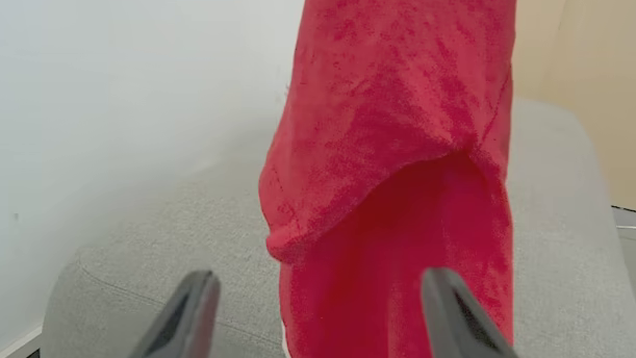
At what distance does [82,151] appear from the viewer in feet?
2.324

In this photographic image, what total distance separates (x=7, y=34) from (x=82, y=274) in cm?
30.4

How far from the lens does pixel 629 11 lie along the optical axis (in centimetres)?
132.3

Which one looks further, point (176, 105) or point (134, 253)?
point (176, 105)

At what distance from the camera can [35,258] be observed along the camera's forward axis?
66.9cm

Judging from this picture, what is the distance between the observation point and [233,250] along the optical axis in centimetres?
45.4

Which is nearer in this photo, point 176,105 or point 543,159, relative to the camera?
point 543,159

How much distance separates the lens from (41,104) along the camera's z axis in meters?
0.625

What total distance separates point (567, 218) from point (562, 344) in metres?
0.218

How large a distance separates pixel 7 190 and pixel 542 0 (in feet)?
4.365

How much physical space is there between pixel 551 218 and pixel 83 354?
1.605 ft

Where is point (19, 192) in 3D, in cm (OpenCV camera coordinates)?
(-37.4, 1.7, 62.1)

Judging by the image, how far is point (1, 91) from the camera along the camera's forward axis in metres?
0.569

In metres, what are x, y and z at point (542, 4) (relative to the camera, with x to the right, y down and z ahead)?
(0.591, -0.460, 1.381)

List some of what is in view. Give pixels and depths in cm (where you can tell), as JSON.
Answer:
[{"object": "clothing", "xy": [402, 108]}, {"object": "seat", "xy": [579, 263], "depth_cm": 49.2}]

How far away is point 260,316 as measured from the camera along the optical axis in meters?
0.397

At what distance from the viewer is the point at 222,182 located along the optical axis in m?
0.576

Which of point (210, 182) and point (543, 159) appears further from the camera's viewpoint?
point (543, 159)
